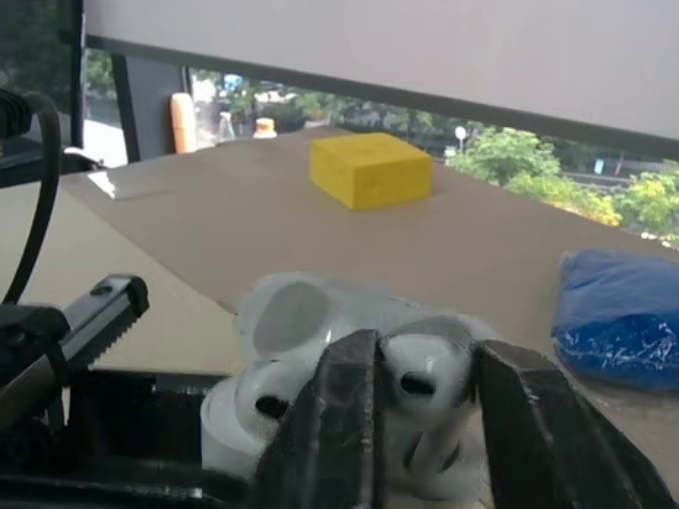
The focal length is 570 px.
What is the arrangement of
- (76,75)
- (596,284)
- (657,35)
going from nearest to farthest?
(596,284), (657,35), (76,75)

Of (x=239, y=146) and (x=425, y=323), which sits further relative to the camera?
(x=239, y=146)

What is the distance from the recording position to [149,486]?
0.10m

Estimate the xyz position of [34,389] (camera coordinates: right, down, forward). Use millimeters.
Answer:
(-61, 28, 120)

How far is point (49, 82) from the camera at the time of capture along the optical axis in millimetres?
1139

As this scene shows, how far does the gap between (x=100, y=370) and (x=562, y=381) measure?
0.10m

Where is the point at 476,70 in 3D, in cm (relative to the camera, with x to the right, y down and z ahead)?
(20.4, -27.0, 85.4)

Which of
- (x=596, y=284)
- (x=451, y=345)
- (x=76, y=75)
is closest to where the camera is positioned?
(x=451, y=345)

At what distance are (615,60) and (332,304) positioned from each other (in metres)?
0.76

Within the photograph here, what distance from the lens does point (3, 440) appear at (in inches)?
4.37

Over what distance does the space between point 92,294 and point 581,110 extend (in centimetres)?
76.0

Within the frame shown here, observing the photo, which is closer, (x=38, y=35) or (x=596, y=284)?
(x=596, y=284)

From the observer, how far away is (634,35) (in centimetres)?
70.3

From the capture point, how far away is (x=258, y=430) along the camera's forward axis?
0.316 feet

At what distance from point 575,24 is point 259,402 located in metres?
0.80

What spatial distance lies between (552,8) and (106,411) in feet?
2.62

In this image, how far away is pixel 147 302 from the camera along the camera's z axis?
0.18 m

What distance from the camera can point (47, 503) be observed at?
0.10 meters

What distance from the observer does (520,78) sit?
81.5 centimetres

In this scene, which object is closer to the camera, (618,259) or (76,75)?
(618,259)

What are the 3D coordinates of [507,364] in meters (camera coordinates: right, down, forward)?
(0.025, 0.017, 0.083)

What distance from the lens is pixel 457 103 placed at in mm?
890

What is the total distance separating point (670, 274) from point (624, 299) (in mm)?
51
